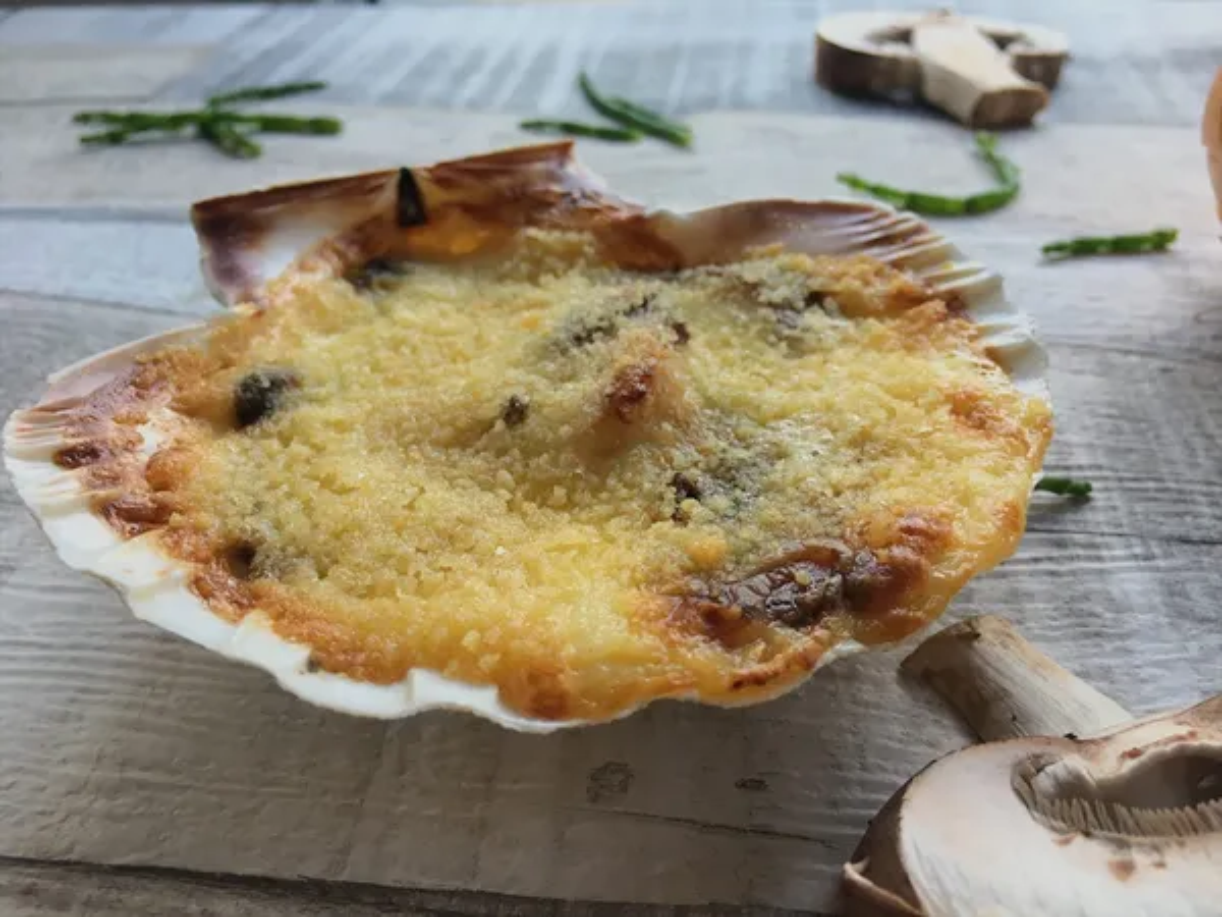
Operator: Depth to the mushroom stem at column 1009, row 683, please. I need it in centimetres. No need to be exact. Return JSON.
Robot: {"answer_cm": 19}
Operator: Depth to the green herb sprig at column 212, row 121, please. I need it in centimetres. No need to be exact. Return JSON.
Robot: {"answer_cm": 36}
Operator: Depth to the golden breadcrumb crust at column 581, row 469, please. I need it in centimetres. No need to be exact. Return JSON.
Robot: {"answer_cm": 20}
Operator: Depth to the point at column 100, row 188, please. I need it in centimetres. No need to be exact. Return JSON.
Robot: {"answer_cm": 33}
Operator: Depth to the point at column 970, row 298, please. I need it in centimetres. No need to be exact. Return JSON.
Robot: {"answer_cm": 22}
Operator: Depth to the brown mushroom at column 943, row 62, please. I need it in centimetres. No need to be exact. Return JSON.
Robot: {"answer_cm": 36}
